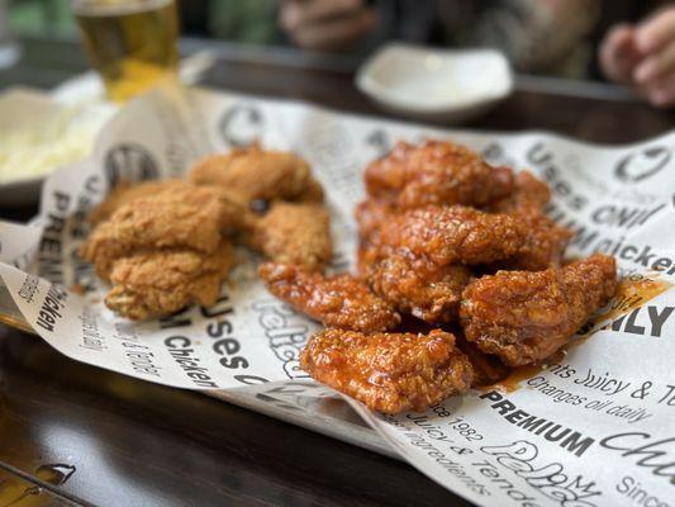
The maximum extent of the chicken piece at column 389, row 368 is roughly 8 cm.
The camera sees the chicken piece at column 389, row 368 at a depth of 46 cm.
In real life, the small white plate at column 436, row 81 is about 12 cm long.
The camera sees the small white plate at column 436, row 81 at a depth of 76 cm.
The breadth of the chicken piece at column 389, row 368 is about 4 cm.
